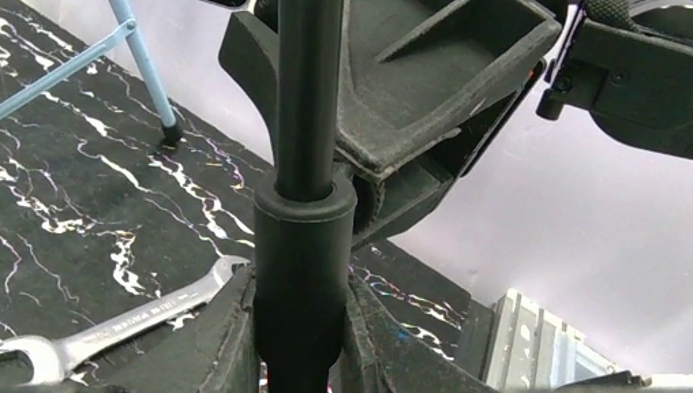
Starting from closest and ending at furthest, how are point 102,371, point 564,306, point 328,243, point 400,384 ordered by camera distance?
point 400,384, point 328,243, point 102,371, point 564,306

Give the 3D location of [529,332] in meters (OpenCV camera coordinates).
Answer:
(0.194, 0.144, 0.632)

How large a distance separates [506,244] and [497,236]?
14 millimetres

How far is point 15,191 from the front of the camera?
45.3 centimetres

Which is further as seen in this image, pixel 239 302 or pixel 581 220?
pixel 581 220

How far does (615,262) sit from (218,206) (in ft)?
1.33

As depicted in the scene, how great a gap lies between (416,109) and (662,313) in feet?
1.94

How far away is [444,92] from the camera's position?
14.8 cm

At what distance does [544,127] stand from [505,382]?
9.61 inches

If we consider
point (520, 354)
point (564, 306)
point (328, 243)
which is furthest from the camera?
point (564, 306)

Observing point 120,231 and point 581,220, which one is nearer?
point 120,231

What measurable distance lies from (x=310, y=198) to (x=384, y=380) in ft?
0.12

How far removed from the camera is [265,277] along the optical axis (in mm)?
112

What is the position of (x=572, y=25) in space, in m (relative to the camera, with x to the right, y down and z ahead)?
(0.089, -0.068, 0.242)

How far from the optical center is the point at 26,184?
0.46 meters

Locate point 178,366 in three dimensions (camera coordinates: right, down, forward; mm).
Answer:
(-25, 25, 84)

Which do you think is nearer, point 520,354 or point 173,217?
point 173,217

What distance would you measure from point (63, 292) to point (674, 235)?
54.7 cm

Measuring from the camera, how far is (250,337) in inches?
4.47

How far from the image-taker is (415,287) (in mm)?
602

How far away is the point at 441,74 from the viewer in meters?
0.15

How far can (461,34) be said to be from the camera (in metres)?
0.17

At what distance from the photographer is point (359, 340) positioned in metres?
0.10
